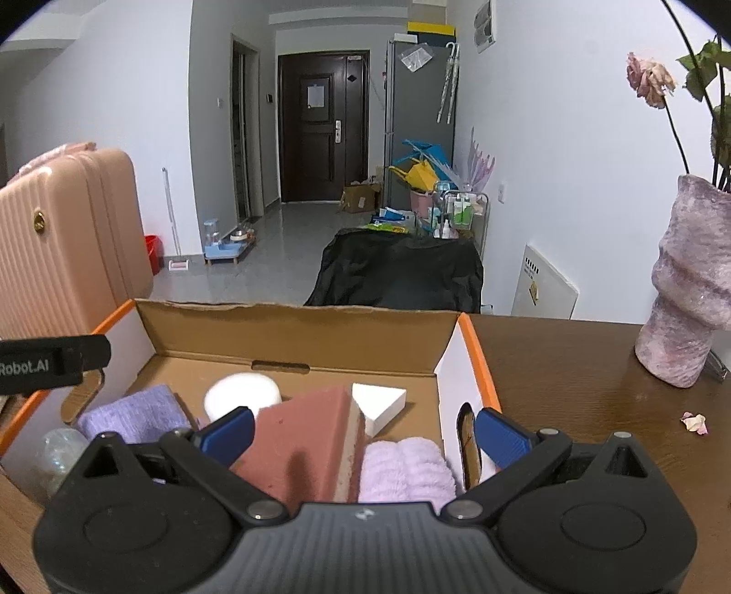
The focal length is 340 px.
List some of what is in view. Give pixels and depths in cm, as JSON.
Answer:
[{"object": "purple knitted cloth", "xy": [137, 411], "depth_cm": 20.5}, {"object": "lilac rolled towel", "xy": [407, 471], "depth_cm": 17.2}, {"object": "white wedge sponge", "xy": [379, 402], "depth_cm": 25.6}, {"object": "black-covered chair", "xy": [398, 270], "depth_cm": 104.7}, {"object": "red-brown sponge block", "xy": [306, 443], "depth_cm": 17.7}]

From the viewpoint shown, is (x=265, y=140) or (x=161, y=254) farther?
(x=265, y=140)

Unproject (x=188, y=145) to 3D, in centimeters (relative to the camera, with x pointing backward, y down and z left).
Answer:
(-201.4, -137.7, 133.0)

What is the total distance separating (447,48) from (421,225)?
154.6cm

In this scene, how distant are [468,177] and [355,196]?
207.2 centimetres

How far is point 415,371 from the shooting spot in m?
0.310

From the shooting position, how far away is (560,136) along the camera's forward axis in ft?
2.885

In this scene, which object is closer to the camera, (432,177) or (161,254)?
(432,177)

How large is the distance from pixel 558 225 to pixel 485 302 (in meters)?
0.790

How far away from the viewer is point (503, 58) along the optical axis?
1.189 m

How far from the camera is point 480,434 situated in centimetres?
12.5

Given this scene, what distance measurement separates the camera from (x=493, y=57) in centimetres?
130.3

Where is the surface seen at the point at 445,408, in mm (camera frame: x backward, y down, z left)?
(-262, 63, -63)

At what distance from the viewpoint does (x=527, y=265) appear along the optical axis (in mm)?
1208

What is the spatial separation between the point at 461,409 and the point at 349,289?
0.874m

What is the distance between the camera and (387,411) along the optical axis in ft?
0.835

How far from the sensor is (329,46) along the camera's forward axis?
3.180 meters

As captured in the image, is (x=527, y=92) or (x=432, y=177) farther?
(x=432, y=177)
